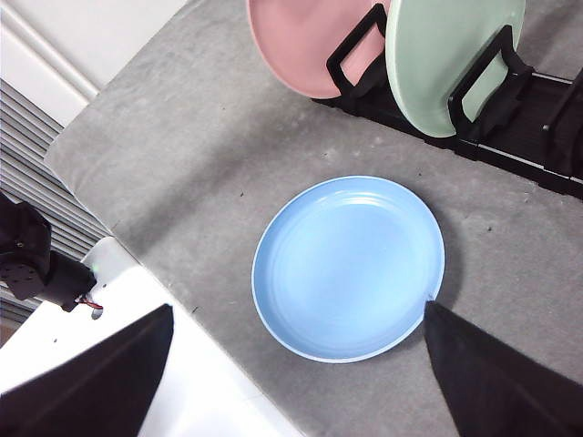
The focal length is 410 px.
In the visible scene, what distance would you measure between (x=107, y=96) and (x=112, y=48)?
0.791 meters

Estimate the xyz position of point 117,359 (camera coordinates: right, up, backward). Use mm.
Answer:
(-40, -31, -90)

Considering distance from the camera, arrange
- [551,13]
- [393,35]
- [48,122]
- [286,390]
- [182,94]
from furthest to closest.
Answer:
1. [48,122]
2. [182,94]
3. [551,13]
4. [286,390]
5. [393,35]

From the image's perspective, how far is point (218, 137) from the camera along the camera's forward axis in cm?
62.2

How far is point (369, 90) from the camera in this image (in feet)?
1.720

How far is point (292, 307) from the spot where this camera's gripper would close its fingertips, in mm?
310

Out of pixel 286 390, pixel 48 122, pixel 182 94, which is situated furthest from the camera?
pixel 48 122

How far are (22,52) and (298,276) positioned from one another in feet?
4.395

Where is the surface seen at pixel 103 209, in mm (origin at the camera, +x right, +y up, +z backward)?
(-305, 12, -644)

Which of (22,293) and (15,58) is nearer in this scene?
(22,293)

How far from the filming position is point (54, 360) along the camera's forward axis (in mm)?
532

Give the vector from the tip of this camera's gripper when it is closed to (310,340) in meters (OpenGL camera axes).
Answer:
(0.010, -0.090, -0.275)

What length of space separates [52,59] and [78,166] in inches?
33.74

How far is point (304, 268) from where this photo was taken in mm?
444

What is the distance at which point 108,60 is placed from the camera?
147.3 cm

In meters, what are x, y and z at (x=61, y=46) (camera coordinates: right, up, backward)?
(-0.779, 0.560, -1.352)

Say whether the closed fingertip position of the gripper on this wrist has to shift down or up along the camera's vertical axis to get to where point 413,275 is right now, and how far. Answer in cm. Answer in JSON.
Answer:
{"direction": "down", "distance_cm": 2.6}

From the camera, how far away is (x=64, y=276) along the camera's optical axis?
1.730 ft

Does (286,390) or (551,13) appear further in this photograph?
(551,13)

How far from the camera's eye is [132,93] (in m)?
0.784

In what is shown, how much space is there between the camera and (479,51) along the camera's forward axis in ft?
1.429

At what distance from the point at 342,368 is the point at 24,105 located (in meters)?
1.443

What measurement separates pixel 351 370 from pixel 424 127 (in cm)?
24.3

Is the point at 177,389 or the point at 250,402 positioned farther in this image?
the point at 177,389

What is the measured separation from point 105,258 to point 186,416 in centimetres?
27.2

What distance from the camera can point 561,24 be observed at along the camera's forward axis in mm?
475

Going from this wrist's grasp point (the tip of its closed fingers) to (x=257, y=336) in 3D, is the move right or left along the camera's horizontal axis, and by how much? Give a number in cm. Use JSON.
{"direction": "left", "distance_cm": 4.5}
